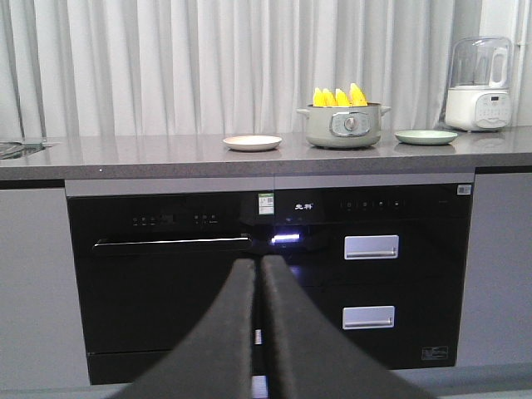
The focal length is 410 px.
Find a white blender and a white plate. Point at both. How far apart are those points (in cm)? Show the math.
White blender: pixel (479, 105), depth ≈ 157.7 cm
White plate: pixel (258, 145), depth ≈ 127.9 cm
Gap across the image ≈ 85.7 cm
Depth gap = 157.7 − 127.9 = 29.8 cm
Straight-line distance = √(gap across the image² + depth gap²) = √(85.7² + 29.8²) = 90.7 cm
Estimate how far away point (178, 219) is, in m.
1.20
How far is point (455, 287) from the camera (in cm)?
130.1
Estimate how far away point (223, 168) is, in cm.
116.4
